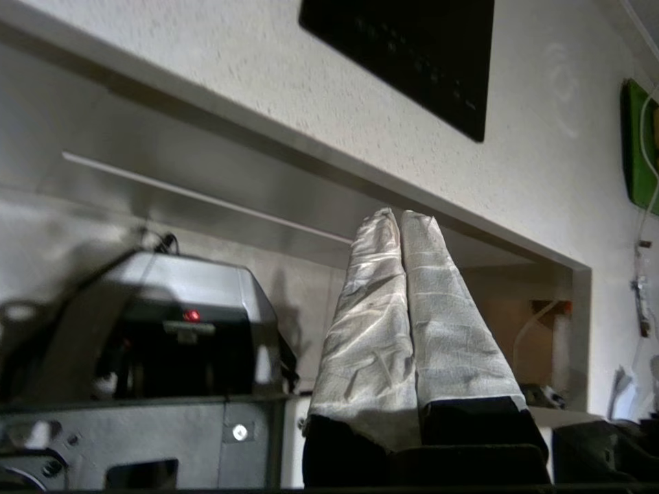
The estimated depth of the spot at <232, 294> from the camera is 1.021 m.
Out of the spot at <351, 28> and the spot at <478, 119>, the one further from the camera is the spot at <478, 119>.
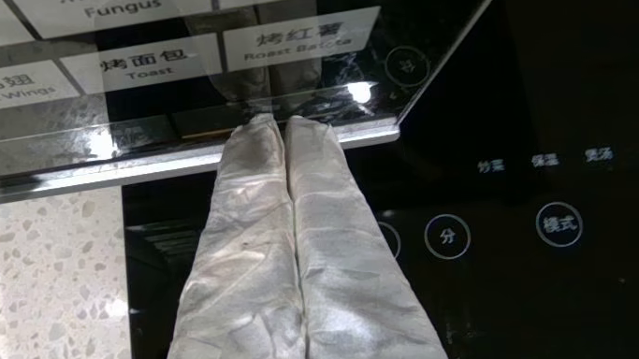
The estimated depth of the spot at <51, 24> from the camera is 0.072 m.
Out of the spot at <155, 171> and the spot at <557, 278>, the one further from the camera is the spot at <557, 278>.
